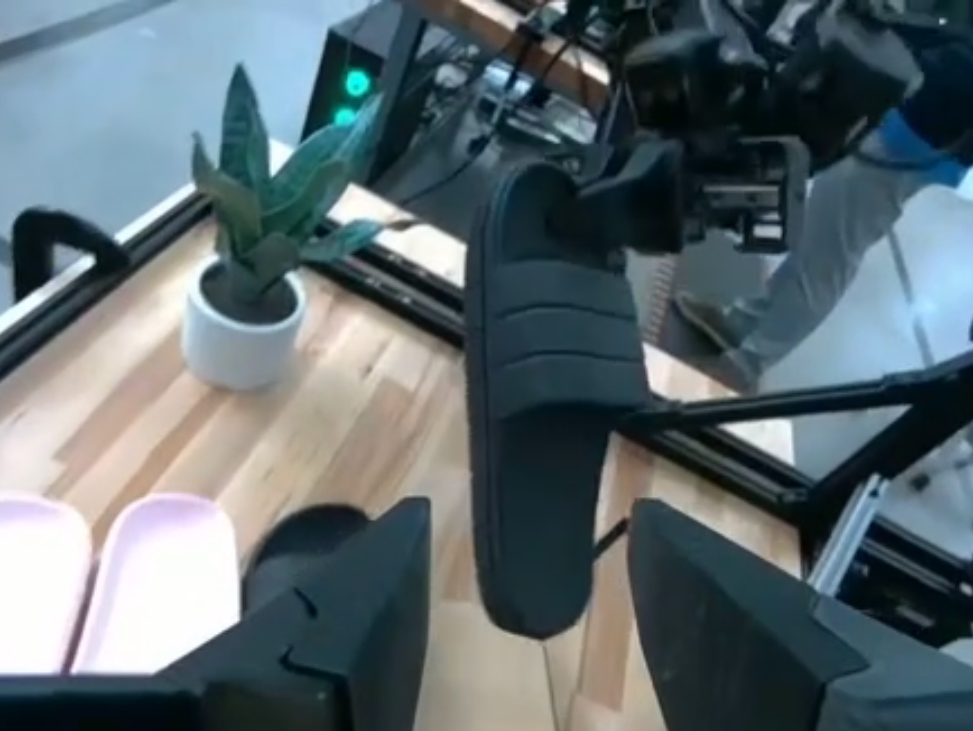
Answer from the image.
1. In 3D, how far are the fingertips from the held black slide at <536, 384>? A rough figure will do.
It's 24 centimeters.
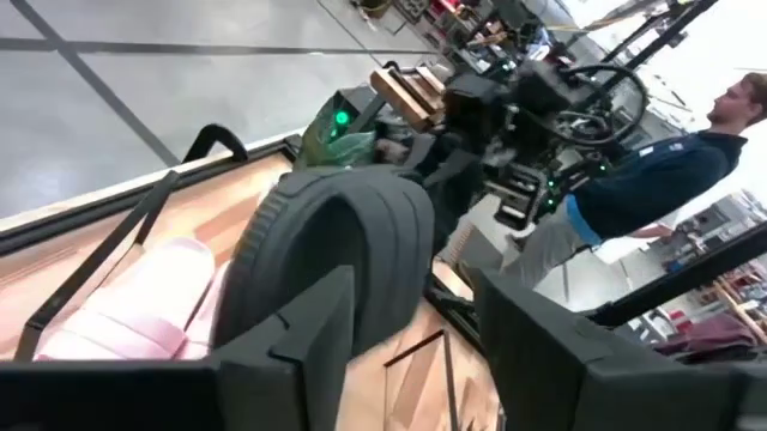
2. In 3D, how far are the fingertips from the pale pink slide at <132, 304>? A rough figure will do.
It's 37 centimeters.
